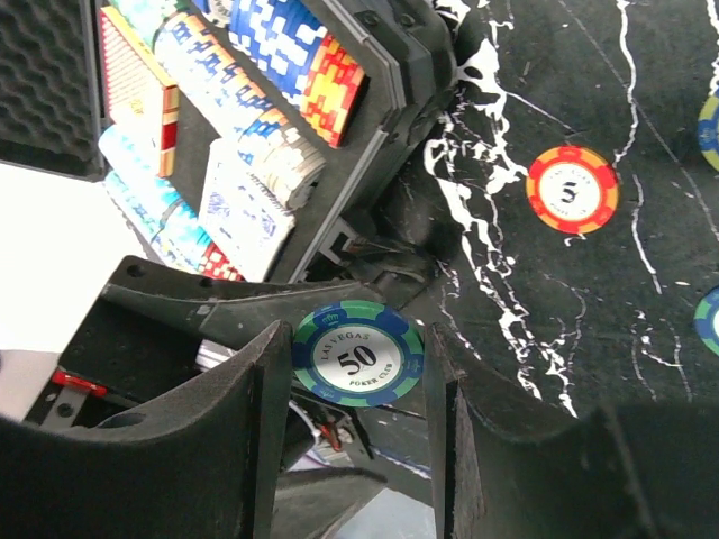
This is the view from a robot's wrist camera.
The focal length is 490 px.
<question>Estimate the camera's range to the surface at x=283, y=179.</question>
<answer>approx. 23.3 centimetres</answer>
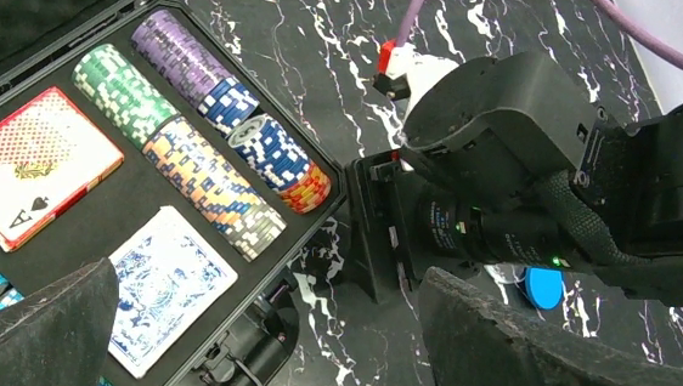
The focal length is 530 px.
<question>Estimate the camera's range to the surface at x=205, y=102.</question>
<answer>approx. 36.2 centimetres</answer>
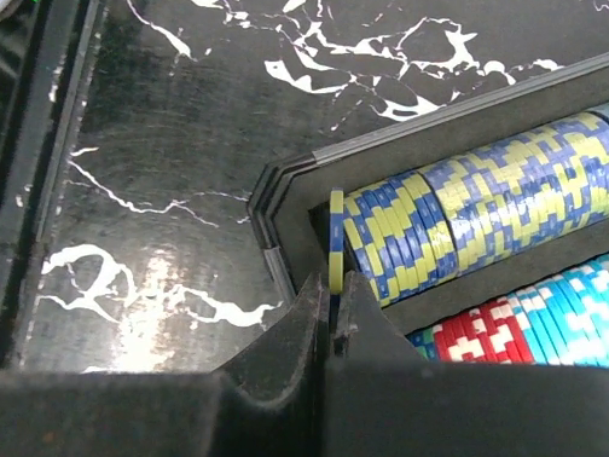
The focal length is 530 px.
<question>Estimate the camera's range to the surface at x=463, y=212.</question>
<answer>approx. 15.9 centimetres</answer>
